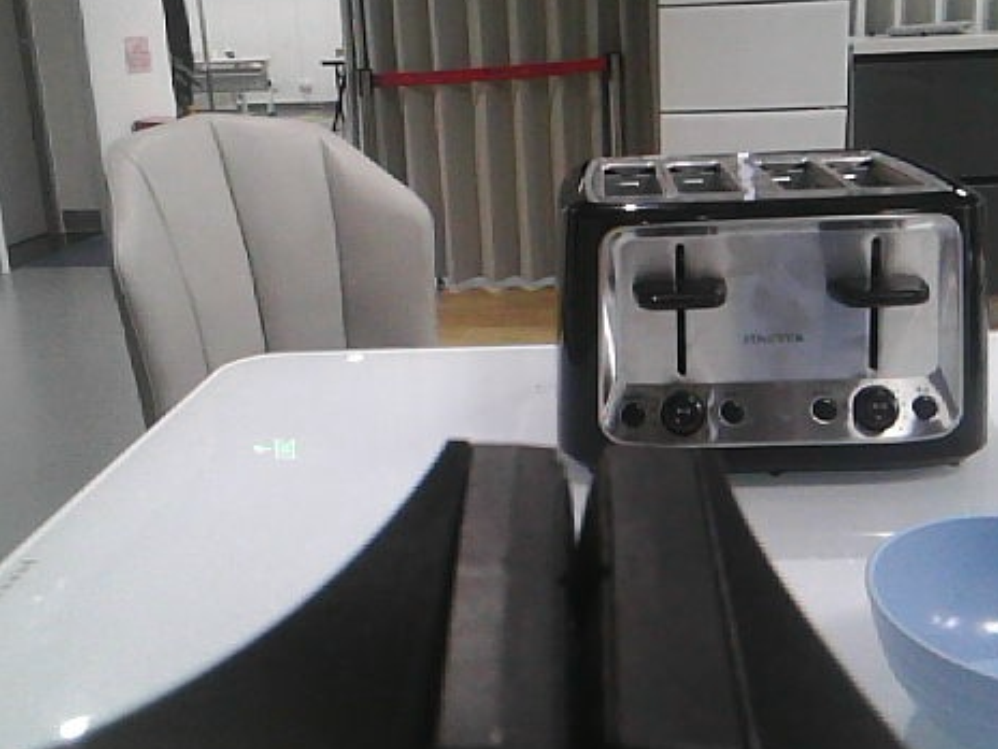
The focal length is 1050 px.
So the gripper opens to 50 centimetres. Is the toaster too wide for it?
A: No B: Yes
Answer:
A
Which way sideways should the toaster move so that it sits halfway across the photo horizontally?
A: left B: right
Answer:
A
